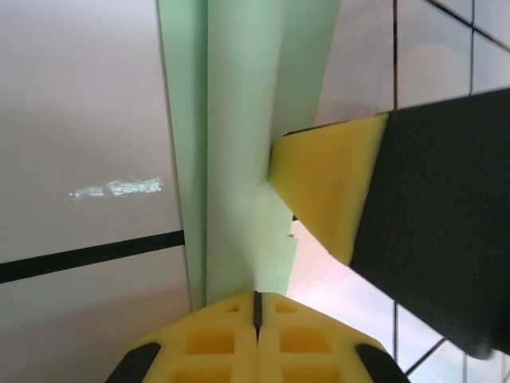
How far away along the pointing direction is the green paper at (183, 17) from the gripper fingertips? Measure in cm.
2.4 centimeters
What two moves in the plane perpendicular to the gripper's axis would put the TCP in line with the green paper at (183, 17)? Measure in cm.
left by 2.0 centimeters and up by 7.7 centimeters
